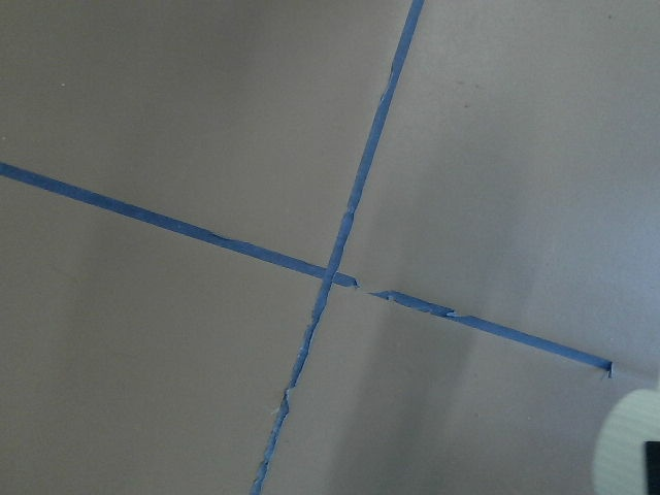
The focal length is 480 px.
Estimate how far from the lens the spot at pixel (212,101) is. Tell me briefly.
Around 400 mm.
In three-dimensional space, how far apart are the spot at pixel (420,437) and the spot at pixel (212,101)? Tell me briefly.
About 354 mm, straight-line.
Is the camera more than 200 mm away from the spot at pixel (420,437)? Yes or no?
yes
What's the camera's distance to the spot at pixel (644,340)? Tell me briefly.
Its depth is about 490 mm.
